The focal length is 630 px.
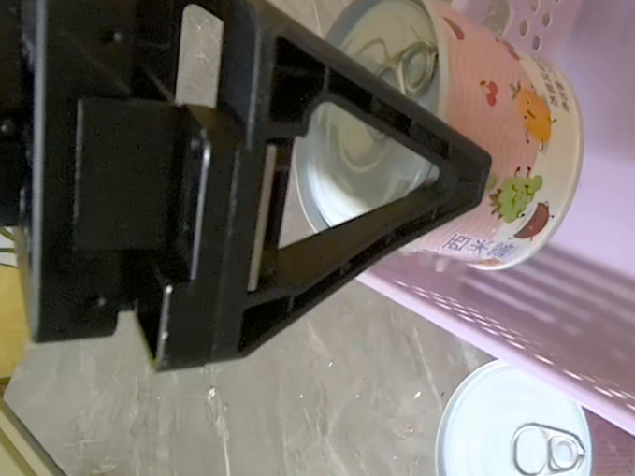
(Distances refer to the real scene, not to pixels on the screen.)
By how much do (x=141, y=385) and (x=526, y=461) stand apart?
37.0cm

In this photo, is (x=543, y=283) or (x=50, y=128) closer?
(x=50, y=128)

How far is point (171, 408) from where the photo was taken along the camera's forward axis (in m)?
0.518

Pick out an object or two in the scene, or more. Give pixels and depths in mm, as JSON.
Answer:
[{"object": "pink pull-tab can", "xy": [506, 117], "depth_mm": 180}]

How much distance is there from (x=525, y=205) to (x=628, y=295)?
0.144 meters

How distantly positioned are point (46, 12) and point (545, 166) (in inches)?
5.35

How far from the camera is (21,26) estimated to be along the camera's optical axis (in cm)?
13.9

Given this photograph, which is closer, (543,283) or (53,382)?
(543,283)

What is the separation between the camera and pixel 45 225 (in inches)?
4.95

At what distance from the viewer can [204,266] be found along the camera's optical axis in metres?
0.127

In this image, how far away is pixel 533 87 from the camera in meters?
0.190

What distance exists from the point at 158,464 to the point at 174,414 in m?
0.034

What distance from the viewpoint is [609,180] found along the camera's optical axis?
319 mm

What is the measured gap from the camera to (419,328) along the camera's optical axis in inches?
15.03

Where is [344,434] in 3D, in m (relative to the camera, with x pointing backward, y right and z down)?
(-0.399, 0.021, 0.113)

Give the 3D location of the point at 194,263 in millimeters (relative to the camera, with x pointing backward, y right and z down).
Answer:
(-127, -21, 4)

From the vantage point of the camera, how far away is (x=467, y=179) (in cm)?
17.0

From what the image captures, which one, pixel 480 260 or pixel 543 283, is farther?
pixel 543 283
